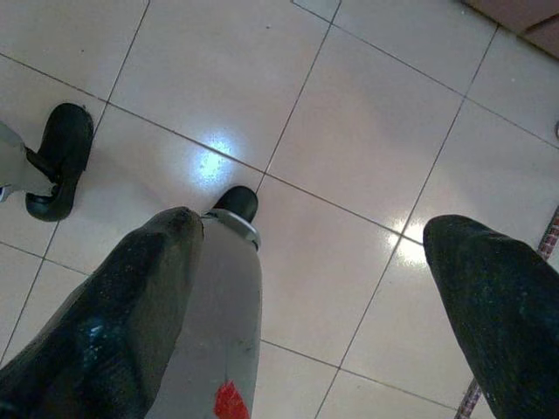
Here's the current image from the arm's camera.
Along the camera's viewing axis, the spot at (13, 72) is 0.57 m out.
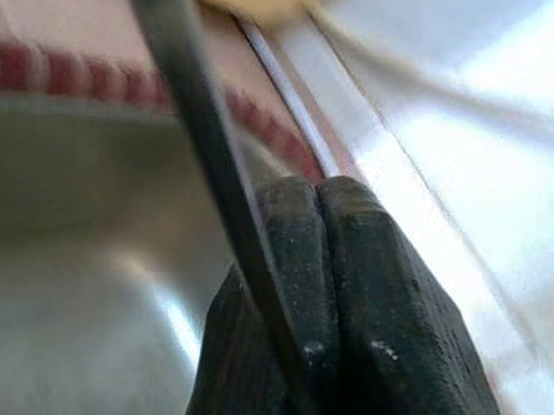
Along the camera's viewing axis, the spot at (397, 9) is 0.36 m out.
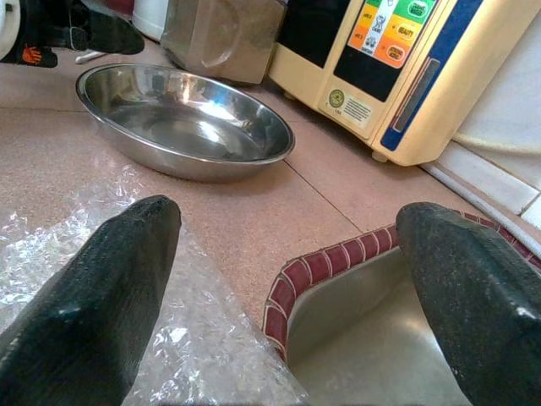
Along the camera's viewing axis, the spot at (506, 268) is 0.06 m out.
